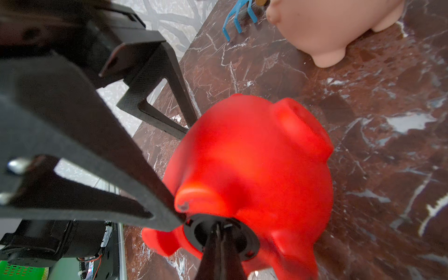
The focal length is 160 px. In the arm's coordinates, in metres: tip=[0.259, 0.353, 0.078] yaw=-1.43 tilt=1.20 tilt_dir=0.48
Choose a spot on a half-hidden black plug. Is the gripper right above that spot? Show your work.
Half-hidden black plug: at (245, 244)
Where the gripper would land: (219, 231)
Gap right in the image ≈ 0.015 m
Gap up in the image ≈ -0.007 m
Image right, in the arm's axes = (cos(yaw), sin(yaw)) = (cos(-1.43), sin(-1.43)) = (0.140, -0.990)
Image up, in the arm's axes = (-sin(yaw), cos(yaw)) = (0.990, 0.140)
Move = gap right × image right + gap up × image up = 0.015 × (0.140, -0.990) + (-0.007) × (0.990, 0.140) = (-0.005, -0.016) m
Goal = tip + move = (0.259, 0.353) + (-0.005, -0.016) = (0.254, 0.337) m
Distance to move = √((-0.005)² + (-0.016)²) = 0.017 m
Lined up (within 0.02 m)? 0.017 < 0.02, so yes
